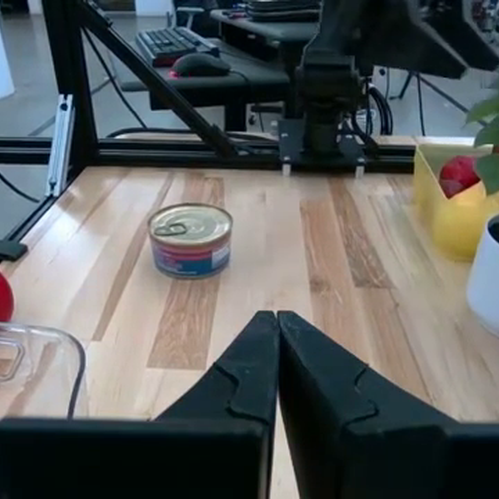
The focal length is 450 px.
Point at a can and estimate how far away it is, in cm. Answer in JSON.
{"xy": [191, 226], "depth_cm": 45.3}
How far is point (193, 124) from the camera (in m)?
0.652
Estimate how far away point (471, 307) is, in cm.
38.6
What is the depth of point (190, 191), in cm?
61.8
